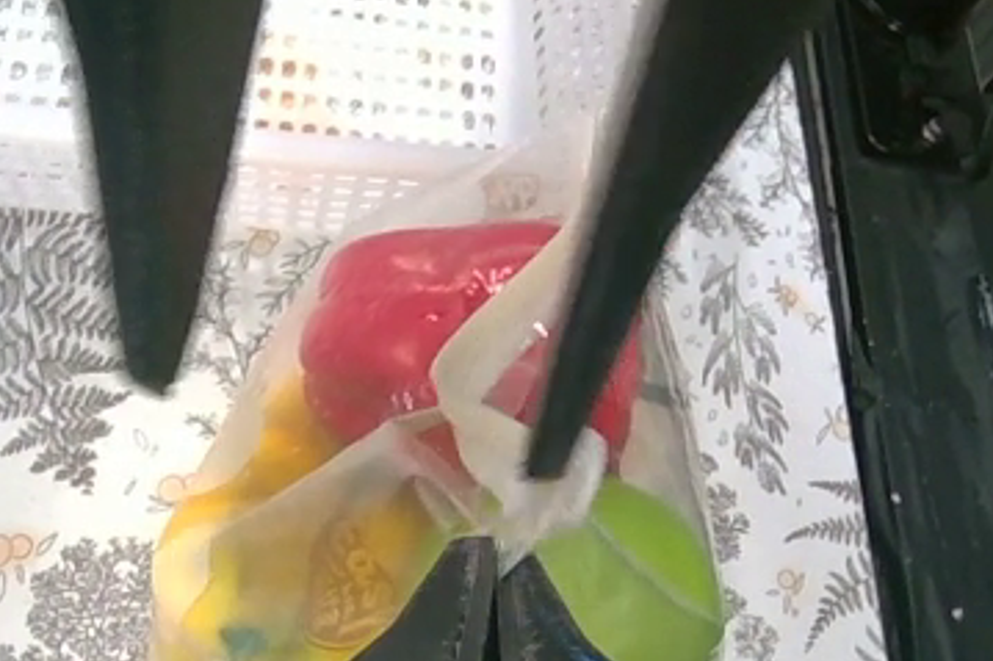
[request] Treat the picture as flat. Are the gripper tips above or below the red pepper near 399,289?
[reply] below
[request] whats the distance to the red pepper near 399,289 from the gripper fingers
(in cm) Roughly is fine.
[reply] 13 cm
